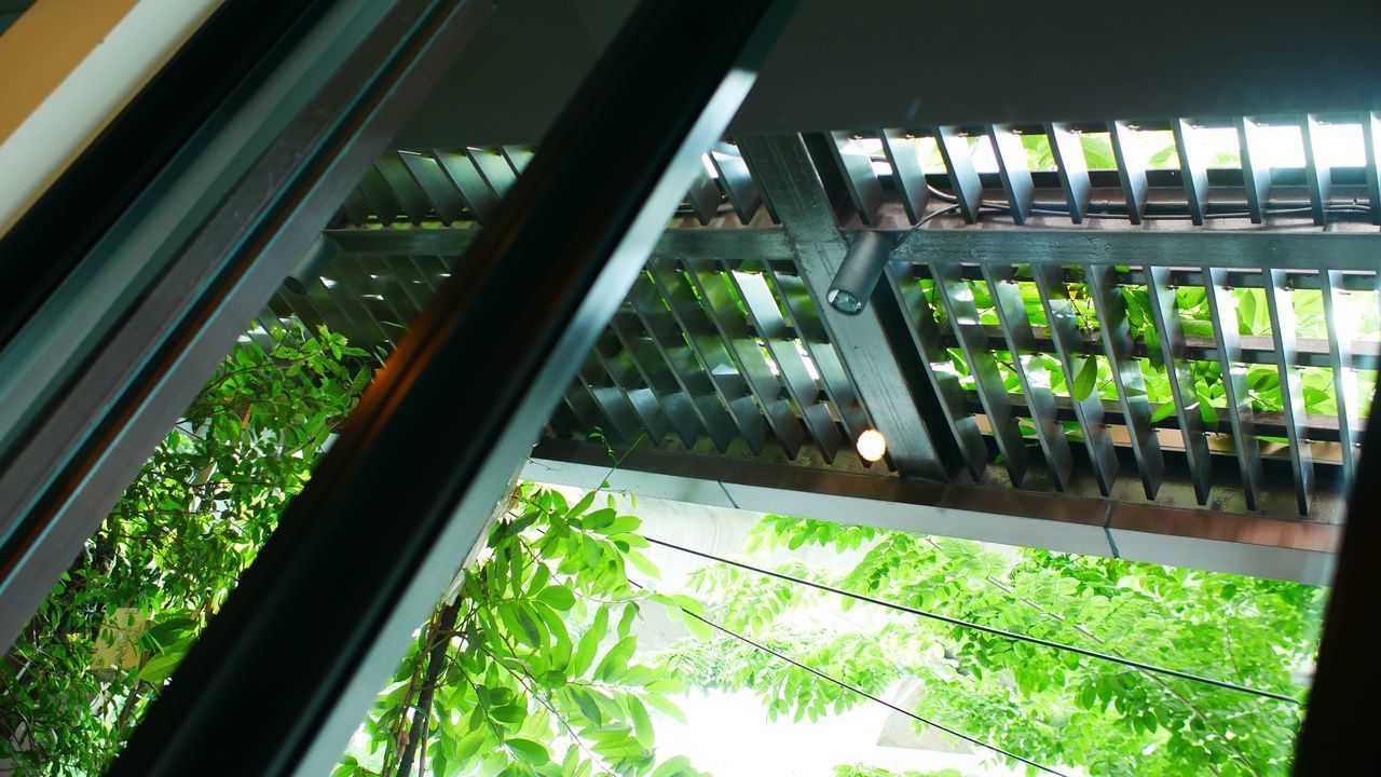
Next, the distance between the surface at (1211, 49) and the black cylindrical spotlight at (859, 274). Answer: about 1.04 m
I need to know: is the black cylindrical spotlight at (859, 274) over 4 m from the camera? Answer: nope
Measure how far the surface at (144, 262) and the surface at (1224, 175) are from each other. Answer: about 1.90 m
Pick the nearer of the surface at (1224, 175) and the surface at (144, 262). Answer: the surface at (144, 262)
